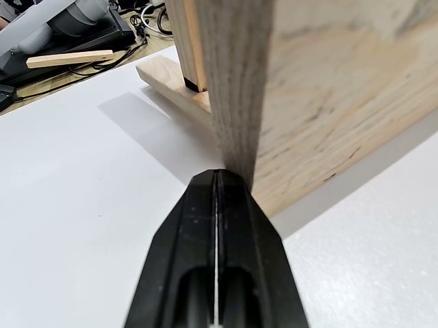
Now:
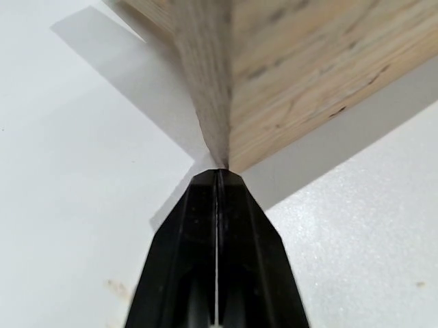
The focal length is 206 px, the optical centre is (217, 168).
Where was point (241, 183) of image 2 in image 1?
on the gripper
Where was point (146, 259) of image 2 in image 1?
on the gripper
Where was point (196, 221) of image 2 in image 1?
on the gripper
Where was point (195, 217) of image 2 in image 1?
on the gripper
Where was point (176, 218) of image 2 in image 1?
on the gripper
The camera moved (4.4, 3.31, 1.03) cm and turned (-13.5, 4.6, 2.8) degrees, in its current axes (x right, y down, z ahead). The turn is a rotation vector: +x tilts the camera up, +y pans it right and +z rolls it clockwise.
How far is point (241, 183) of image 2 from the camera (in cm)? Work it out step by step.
Match in image 1: it moves with the camera, so can't triangulate
Estimated depth ≈ 7.8 cm
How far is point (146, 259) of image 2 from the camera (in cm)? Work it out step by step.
Match in image 1: it moves with the camera, so can't triangulate
Estimated depth ≈ 5.8 cm
